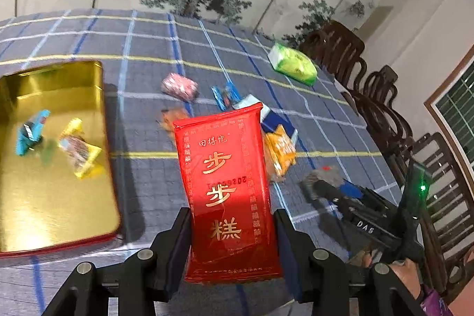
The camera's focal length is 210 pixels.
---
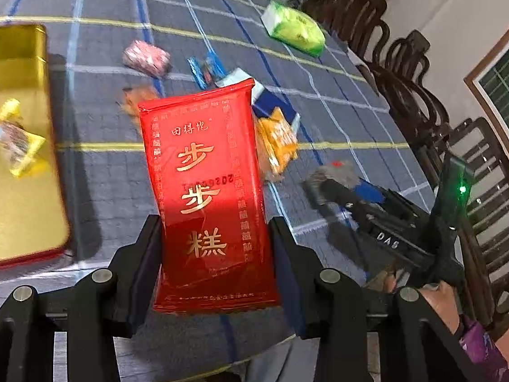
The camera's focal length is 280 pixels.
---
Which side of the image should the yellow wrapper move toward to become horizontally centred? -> right
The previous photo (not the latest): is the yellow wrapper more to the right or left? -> left
